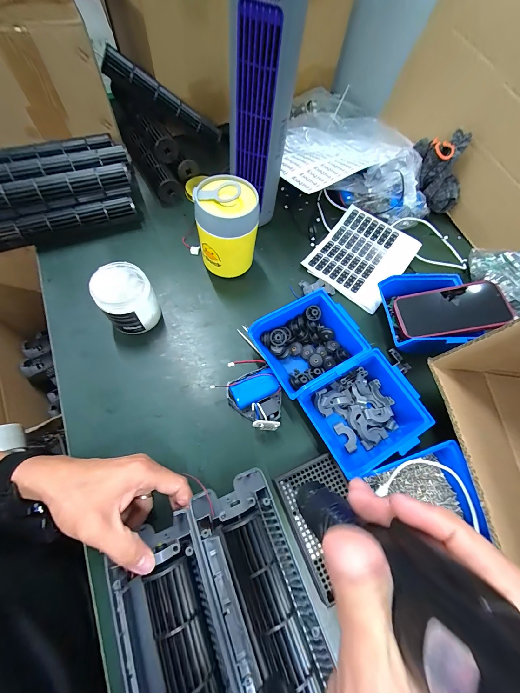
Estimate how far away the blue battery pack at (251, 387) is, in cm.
38.8
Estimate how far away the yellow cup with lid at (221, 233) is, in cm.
43.0
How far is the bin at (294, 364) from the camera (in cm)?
39.8
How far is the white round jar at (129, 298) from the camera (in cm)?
39.9
